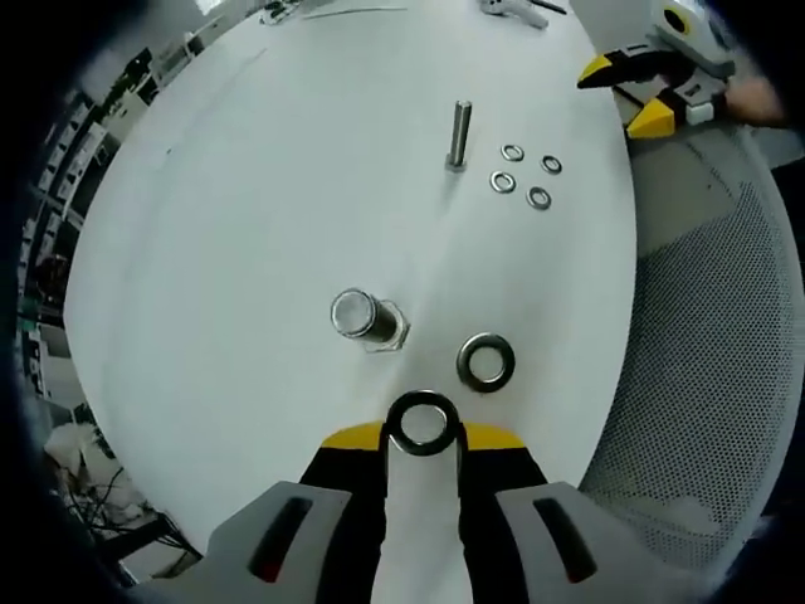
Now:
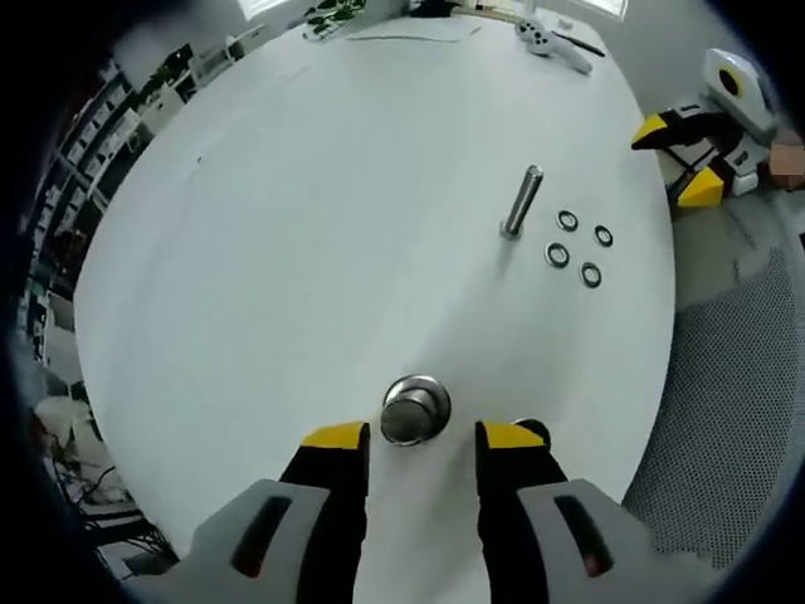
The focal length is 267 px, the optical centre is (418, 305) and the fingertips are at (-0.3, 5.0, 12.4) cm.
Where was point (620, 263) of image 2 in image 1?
[571, 188]
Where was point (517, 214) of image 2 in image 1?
[457, 146]
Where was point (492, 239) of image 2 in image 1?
[439, 175]
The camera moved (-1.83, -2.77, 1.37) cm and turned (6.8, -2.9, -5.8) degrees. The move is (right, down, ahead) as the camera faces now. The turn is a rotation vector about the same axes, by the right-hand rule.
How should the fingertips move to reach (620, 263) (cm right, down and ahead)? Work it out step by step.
In image 1: (571, 188)
Lens distortion: too large to triangulate
Estimated depth ≈ 16.5 cm
Right of the camera ≈ 16.0 cm
Down from the camera ≈ -3.3 cm
From the fingertips = (right, down, depth) - fingertips = (16.0, -3.3, 16.5) - (-0.3, 5.0, 12.4) = (16.3, -8.3, 4.1) cm
If I closed now, would that point be between the fingertips? no
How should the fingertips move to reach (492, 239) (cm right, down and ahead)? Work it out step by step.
In image 1: (439, 175)
Lens distortion: small
With the camera's turn undone = (439, 175) rotated by (-6.8, 2.9, 5.8) degrees = (462, 215)
Parallax in x = 462 - 492 = -30 px
Pixels from centre = 462 - 418 = 44 px
Depth = (focal length * move right - pixels from centre * move ahead) / parallax = (267 * (-1.83) - 44 * 1.37) / (-30) = (-488.61 - 60.28) / (-30) = -548.89 / (-30) = 18.3 cm
Right of the camera ≈ 5.3 cm
Down from the camera ≈ -4.8 cm
From the fingertips = (right, down, depth) - fingertips = (5.3, -4.8, 18.3) - (-0.3, 5.0, 12.4) = (5.6, -9.8, 5.9) cm
If I closed now, would that point be between the fingertips? no
